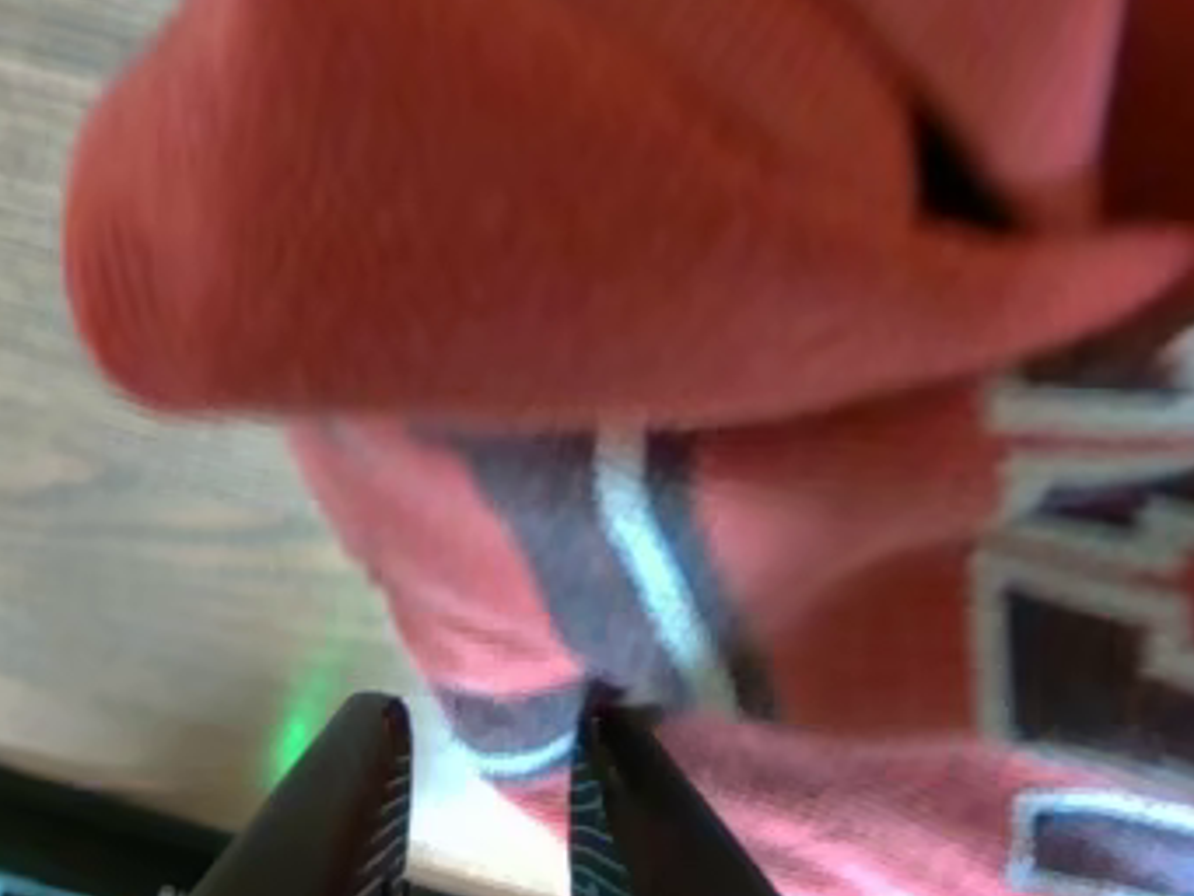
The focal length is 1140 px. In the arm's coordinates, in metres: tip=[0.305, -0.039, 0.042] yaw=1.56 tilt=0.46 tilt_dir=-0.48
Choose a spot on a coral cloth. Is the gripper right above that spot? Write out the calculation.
Coral cloth: at (838, 152)
Going straight down, the gripper lands at: (589, 321)
Offset right in the image ≈ 0.018 m
Offset up in the image ≈ 0.045 m
Image right, in the arm's axes = (cos(yaw), sin(yaw)) = (cos(1.56), sin(1.56)) = (0.011, 1.000)
Image up, in the arm's axes = (-sin(yaw), cos(yaw)) = (-1.000, 0.011)
Move = offset right × image right + offset up × image up = 0.018 × (0.011, 1.000) + 0.045 × (-1.000, 0.011) = (-0.045, 0.018) m
Target = tip + move = (0.305, -0.039) + (-0.045, 0.018) = (0.260, -0.021) m
Length of the move = √((-0.045)² + 0.018²) = 0.048 m
Lined up (within 0.02 m)? 0.048 ≥ 0.02, so no
